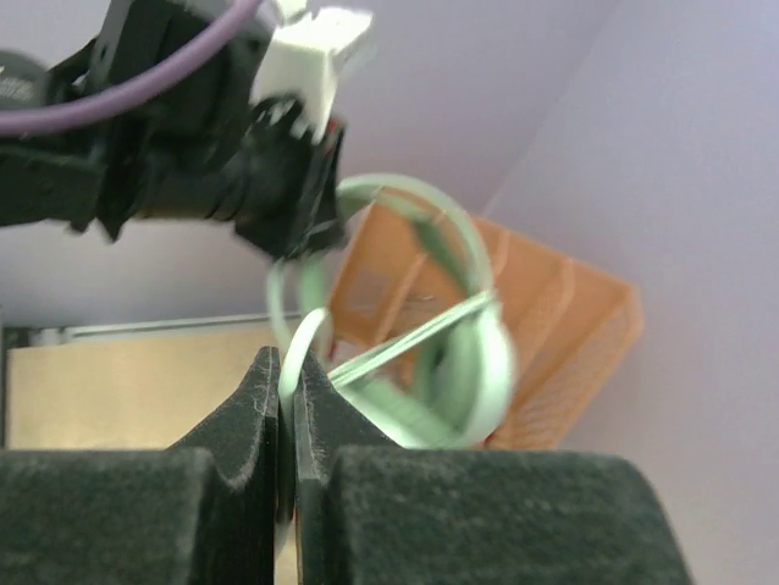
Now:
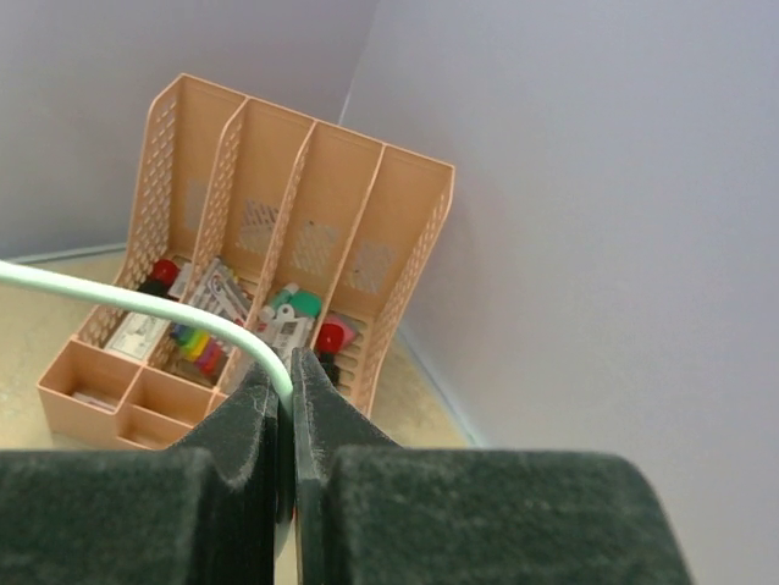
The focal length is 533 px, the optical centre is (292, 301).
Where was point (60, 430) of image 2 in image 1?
hidden
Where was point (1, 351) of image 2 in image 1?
[184, 413]
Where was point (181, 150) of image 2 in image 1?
[363, 242]
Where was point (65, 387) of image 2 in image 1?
hidden
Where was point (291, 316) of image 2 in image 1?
hidden
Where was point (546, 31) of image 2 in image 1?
[745, 179]
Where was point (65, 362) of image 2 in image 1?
hidden
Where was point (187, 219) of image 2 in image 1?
[348, 300]
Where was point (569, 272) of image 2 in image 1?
[752, 400]
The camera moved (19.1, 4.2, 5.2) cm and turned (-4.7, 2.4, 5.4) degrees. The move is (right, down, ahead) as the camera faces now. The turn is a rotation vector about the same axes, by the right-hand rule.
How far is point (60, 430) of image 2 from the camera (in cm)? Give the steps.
Same point in image 1: hidden, so can't triangulate
Estimated depth ≈ 56.6 cm
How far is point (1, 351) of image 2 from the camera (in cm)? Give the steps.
Same point in image 1: (184, 413)
Lens distortion: small
Corrected for the turn = (184, 413) rotated by (4.7, -2.4, -5.4) degrees = (171, 379)
Disparity in x = 171 − 1 = 170 px
Pixels from centre = 171 − 292 = -121 px
Depth = (focal length × move right − pixels from centre × move ahead) ÷ disparity = (533 × 19.1 − (-121) × 5.2) ÷ 170 = (10180.3 − (-629.2)) ÷ 170 = 10809.5 ÷ 170 = 63.6 cm
